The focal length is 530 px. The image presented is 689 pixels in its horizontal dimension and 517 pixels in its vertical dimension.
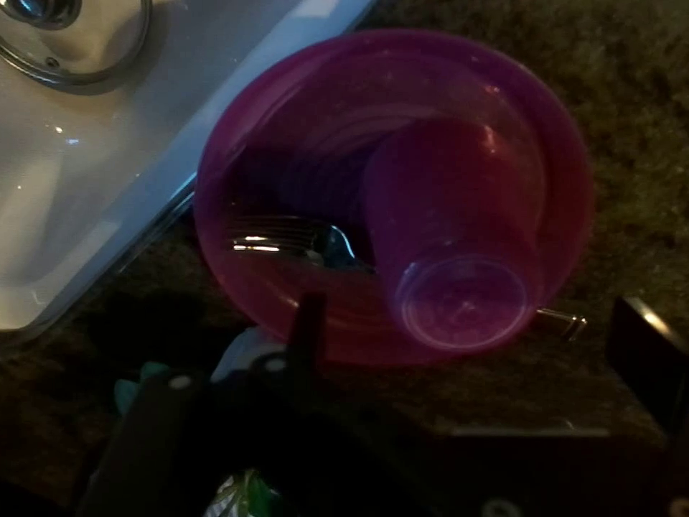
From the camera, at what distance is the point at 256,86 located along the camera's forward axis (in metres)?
0.217

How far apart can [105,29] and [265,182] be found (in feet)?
0.868

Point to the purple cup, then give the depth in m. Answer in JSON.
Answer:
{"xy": [456, 223], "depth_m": 0.179}

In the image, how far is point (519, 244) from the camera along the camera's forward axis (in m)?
0.176

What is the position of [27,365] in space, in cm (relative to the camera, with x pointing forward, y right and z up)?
(34.7, -20.3, -6.9)

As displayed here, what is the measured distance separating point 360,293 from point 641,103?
163 mm

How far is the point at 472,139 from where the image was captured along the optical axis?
22.1cm

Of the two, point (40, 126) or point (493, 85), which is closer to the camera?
point (493, 85)

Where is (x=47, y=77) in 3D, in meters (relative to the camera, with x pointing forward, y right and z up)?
(0.438, -0.240, 0.147)

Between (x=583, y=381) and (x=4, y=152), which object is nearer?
(x=583, y=381)

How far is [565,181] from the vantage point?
0.236 metres

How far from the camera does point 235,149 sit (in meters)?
0.237

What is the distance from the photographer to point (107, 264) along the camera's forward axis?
30.8cm

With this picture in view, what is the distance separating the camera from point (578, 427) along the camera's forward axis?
14.32 inches

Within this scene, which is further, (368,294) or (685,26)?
(368,294)

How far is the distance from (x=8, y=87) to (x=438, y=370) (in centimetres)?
41.2

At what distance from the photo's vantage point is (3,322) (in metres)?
0.346

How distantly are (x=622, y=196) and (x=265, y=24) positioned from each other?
0.198m
